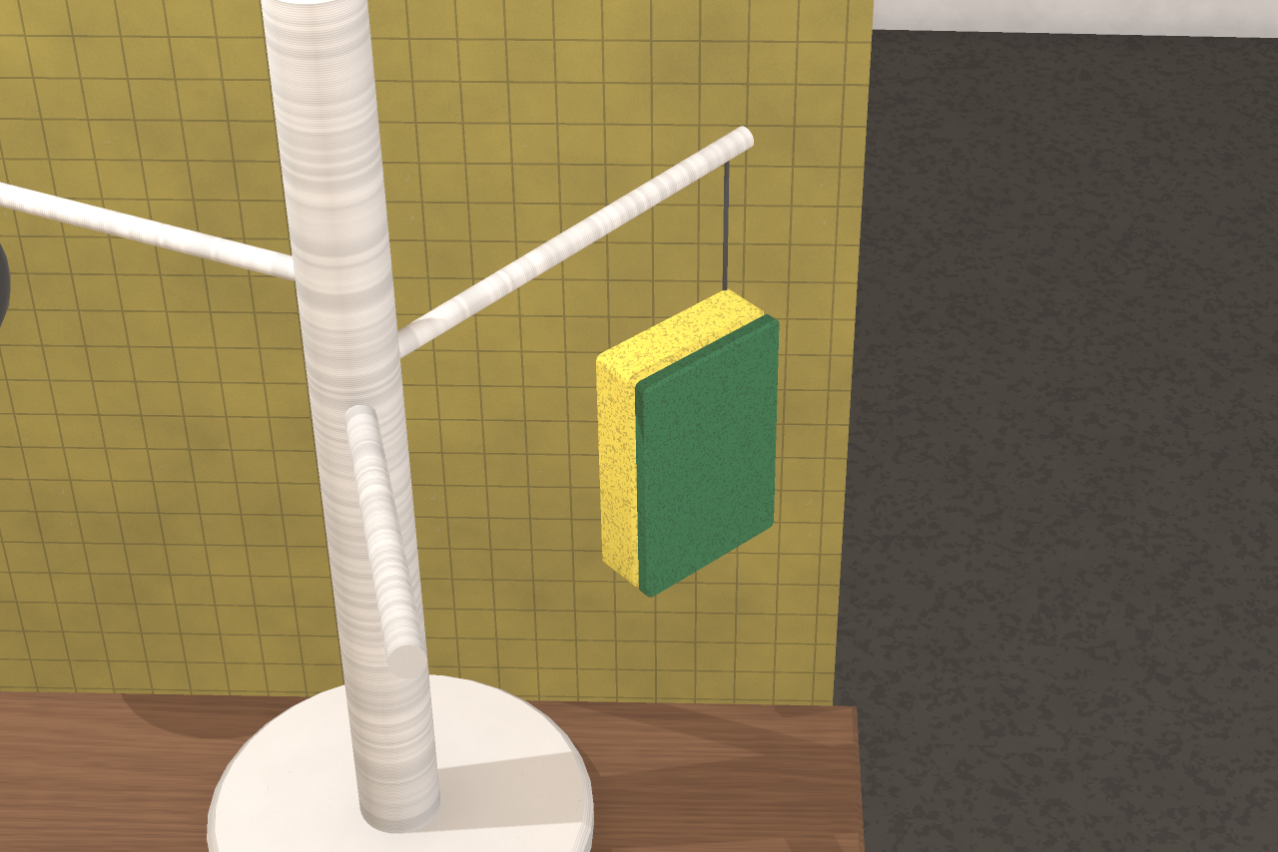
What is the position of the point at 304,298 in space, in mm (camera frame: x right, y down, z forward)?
(-91, -34, 632)

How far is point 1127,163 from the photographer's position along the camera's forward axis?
8.779ft

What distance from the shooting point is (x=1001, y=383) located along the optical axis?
7.712ft

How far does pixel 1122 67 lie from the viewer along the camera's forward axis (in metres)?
2.848

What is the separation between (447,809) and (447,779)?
0.044 feet

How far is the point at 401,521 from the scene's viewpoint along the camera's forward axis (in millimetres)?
682

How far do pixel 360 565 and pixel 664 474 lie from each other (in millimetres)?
108

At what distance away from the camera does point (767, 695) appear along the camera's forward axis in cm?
117.8

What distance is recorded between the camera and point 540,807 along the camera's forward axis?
0.766 meters

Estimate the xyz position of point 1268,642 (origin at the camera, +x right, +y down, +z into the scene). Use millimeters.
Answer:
(554, 191, 2052)

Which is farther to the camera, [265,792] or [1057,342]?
[1057,342]

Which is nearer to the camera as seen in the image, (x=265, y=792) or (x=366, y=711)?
(x=366, y=711)

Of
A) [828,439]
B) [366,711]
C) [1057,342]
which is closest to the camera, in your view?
[366,711]

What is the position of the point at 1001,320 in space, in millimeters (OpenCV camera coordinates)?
(379, -110, 2436)

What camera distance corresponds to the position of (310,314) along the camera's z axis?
633 millimetres

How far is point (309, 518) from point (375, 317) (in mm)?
494

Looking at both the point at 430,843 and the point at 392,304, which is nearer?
the point at 392,304

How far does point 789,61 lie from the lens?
0.953m

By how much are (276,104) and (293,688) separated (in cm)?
63.4

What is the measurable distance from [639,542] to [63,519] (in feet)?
1.502

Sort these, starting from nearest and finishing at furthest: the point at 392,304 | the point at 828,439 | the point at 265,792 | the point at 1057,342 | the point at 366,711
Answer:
the point at 392,304 → the point at 366,711 → the point at 265,792 → the point at 828,439 → the point at 1057,342

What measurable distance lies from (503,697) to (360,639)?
11.1 cm

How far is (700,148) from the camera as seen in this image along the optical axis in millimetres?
980
